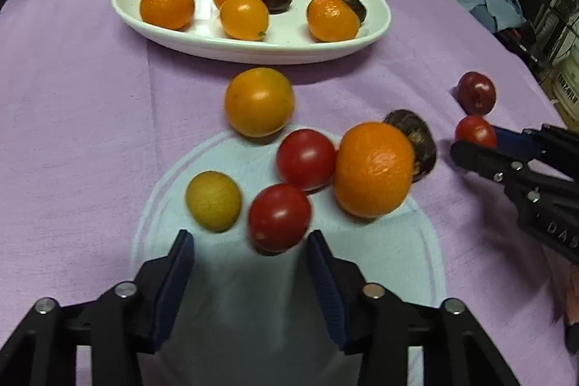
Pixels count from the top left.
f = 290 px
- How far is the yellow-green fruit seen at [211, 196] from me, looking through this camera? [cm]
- The z-distance from the camera to the yellow-green fruit seen at [211, 196] is 11.8 cm.
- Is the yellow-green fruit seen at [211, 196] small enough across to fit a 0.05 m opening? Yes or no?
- yes
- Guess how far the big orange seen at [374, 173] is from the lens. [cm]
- Relative to the camera, the big orange seen at [374, 173] sits at a depth of 10.9 cm.
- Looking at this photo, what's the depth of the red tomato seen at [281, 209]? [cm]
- Along the camera's viewing axis, the red tomato seen at [281, 209] is 11.3 cm out.
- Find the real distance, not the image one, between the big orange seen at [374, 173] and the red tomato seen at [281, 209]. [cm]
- A straight line from the big orange seen at [374, 173] to the red tomato seen at [281, 209] would be 4.1 cm long.
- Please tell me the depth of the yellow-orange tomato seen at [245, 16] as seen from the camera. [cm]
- Measured from the camera, the yellow-orange tomato seen at [245, 16] is 18.0 cm away.
